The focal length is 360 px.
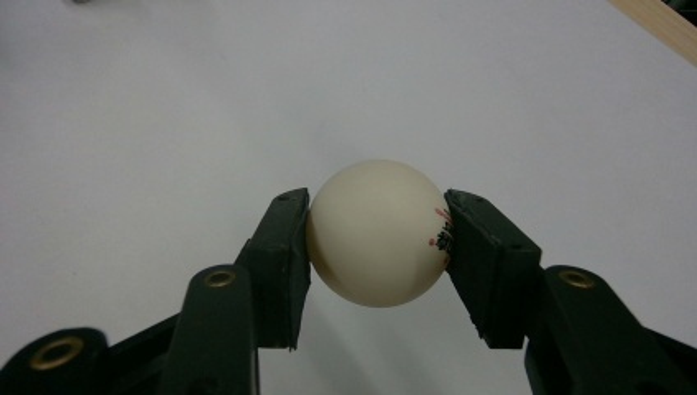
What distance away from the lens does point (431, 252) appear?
3.31 inches

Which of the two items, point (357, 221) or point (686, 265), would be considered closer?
point (357, 221)

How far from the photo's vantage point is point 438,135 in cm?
21.7

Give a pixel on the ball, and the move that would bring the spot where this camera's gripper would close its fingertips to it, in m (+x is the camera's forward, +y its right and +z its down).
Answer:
[377, 231], offset (-0.030, -0.002, 0.001)

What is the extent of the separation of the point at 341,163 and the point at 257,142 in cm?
4.8

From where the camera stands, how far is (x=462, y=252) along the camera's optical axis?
8.7 cm

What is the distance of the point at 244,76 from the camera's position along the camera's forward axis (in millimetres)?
217

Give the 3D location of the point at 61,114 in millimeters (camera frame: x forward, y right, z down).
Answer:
(192, -155, -45)

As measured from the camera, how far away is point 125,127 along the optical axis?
0.19m

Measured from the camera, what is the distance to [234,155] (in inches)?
7.67

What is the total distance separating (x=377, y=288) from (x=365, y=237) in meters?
0.01

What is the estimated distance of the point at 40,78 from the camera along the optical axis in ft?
0.65

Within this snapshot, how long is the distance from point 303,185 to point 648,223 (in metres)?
0.20

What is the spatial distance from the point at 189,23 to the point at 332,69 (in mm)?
97

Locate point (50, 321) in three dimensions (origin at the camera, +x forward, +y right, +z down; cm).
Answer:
(15.2, -12.7, 5.3)

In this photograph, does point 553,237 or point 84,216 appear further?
point 553,237

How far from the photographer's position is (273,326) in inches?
2.96

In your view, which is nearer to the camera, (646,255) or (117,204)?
(117,204)
